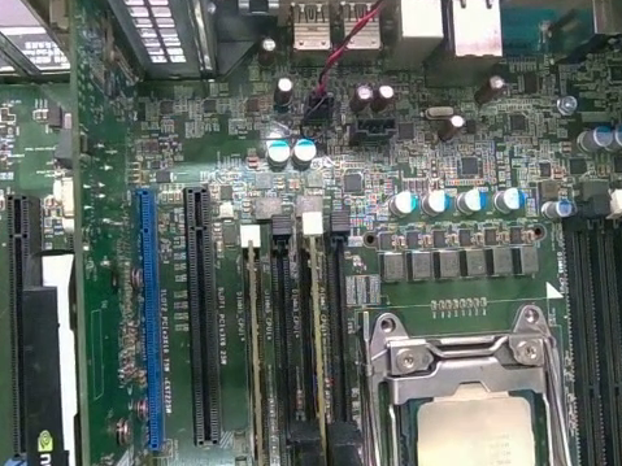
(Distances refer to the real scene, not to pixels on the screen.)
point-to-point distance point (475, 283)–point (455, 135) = 5.7cm
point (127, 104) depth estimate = 16.4cm
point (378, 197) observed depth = 19.6cm
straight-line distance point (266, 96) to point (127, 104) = 5.3cm
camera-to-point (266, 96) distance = 19.5cm
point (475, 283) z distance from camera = 19.7cm
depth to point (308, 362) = 18.0cm
